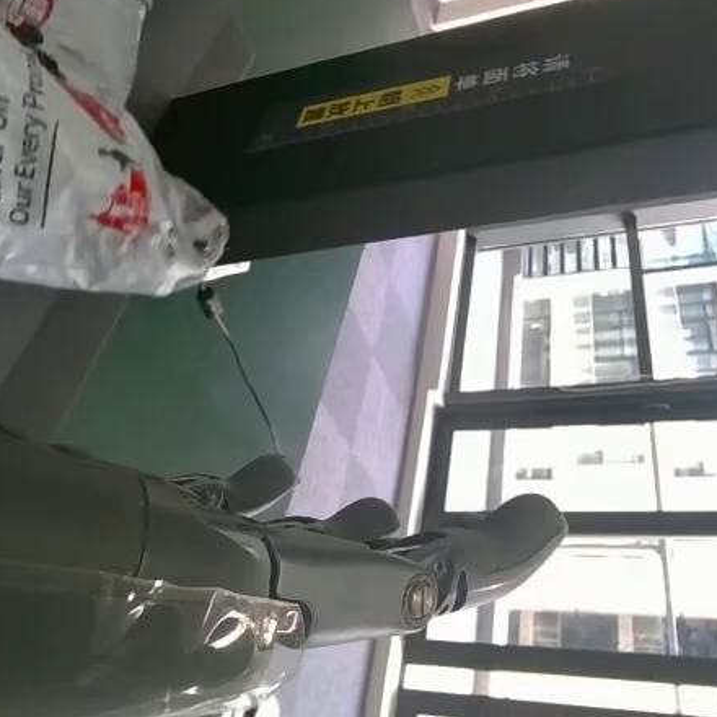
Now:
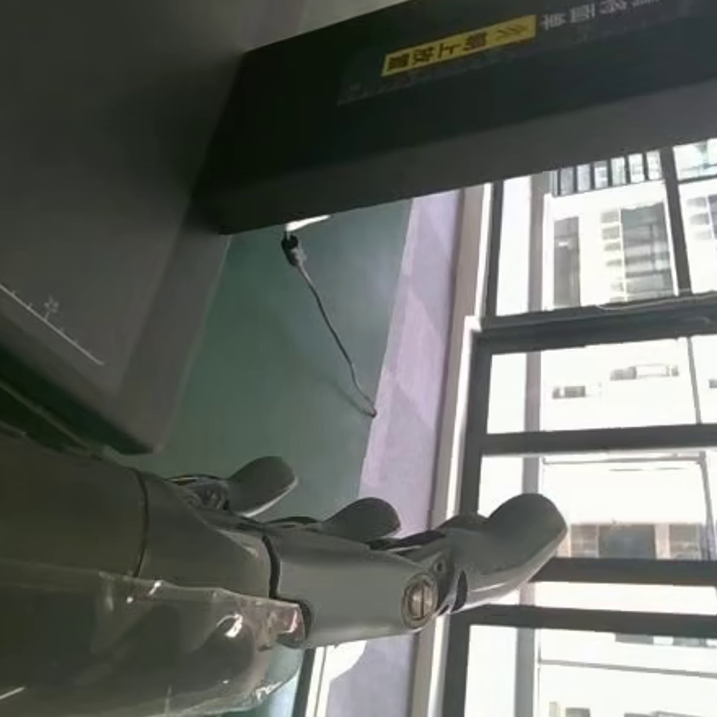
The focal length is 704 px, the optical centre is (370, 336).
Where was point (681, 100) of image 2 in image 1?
[583, 162]
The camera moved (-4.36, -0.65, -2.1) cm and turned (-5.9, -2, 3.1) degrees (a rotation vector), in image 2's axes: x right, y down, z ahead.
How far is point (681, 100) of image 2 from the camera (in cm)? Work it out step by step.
In image 1: (583, 162)
Lens distortion: small
Without the rotation = (583, 162) rotated by (5.9, 2, -3.1) degrees = (605, 68)
Parallax in x = 605 - 681 = -76 px
Pixels from centre = 605 - 370 = 235 px
Depth = (focal length · move right - pixels from centre · move ahead) / parallax = (704 · (-4.36) - 235 · (-2.1)) / (-76) = (-3069.44 - (-493.5)) / (-76) = -2575.94 / (-76) = 33.9 cm
